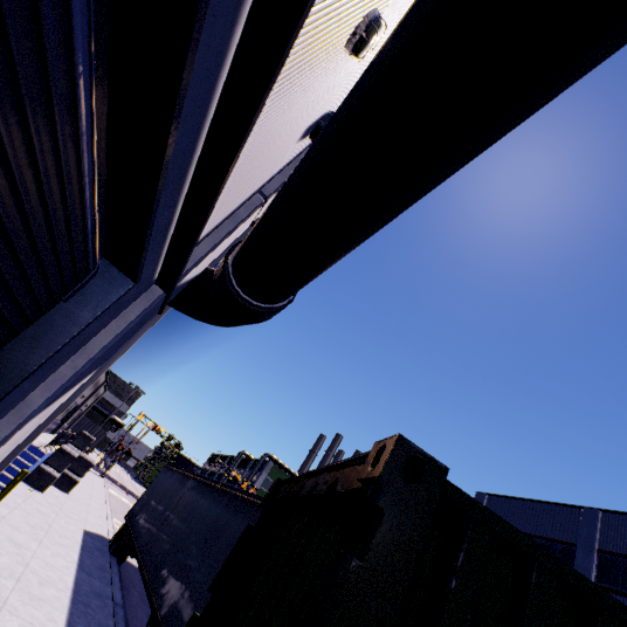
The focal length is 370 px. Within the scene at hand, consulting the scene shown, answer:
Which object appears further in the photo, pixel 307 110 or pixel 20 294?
pixel 307 110

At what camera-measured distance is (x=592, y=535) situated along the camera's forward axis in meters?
21.2

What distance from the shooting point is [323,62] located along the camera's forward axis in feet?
12.6

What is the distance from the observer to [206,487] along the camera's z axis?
1136cm

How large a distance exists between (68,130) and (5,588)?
31.4ft

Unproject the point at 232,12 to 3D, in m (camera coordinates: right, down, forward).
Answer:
(-0.40, -1.48, 1.87)

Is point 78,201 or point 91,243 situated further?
point 91,243

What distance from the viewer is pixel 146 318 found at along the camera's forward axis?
227 inches

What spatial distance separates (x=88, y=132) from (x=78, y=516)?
2070 centimetres

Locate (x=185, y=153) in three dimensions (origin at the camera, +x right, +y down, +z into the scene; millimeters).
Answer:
(-921, -1149, 2741)

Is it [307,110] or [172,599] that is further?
[172,599]

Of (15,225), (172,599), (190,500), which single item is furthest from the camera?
(190,500)

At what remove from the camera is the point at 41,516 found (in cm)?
1356

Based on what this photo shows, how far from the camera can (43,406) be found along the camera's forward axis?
4482 millimetres

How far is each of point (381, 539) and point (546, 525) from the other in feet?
99.5

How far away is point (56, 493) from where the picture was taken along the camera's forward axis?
19.0 m

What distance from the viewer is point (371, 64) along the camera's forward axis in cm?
261

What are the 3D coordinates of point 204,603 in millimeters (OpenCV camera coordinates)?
(-1929, 5134, 6635)

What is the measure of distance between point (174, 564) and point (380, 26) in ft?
36.2

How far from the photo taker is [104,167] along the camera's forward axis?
2827mm

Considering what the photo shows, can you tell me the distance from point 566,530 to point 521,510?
130 inches

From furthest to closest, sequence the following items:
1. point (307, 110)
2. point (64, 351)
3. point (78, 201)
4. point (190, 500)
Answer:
point (190, 500), point (307, 110), point (64, 351), point (78, 201)

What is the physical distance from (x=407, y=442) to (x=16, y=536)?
13681 mm
